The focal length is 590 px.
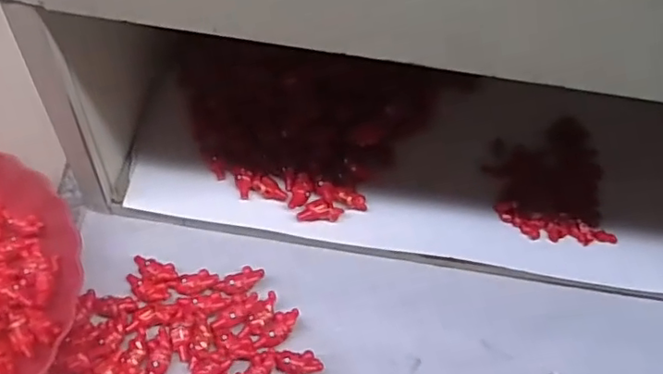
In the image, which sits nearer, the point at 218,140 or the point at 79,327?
the point at 79,327

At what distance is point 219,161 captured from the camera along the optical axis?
50.5cm

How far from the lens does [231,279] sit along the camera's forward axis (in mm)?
457

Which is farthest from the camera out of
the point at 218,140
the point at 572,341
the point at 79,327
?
the point at 218,140

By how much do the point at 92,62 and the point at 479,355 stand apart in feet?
1.364

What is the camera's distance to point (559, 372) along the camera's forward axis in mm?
455

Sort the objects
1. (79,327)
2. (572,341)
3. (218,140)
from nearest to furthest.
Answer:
(79,327)
(572,341)
(218,140)

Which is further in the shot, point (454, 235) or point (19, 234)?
point (454, 235)

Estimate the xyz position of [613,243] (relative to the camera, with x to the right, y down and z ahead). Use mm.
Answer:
(236, 50, 508)

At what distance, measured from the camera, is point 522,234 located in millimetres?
504

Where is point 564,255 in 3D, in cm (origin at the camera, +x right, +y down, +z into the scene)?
(19.2, 5.9, 49.8)

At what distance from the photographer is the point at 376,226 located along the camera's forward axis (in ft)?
1.629

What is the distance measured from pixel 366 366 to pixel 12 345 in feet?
0.855

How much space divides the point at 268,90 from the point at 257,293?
0.613 ft

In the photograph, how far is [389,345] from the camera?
452mm

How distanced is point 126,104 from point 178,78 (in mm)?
54

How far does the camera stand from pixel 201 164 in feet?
1.659

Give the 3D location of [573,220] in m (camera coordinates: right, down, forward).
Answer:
(0.204, 0.031, 0.513)

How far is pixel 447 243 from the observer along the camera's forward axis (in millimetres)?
496

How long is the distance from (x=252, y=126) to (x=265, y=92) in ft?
0.110

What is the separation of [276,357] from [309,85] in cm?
23.8

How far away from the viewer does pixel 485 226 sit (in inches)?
20.08

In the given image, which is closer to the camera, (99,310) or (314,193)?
(99,310)
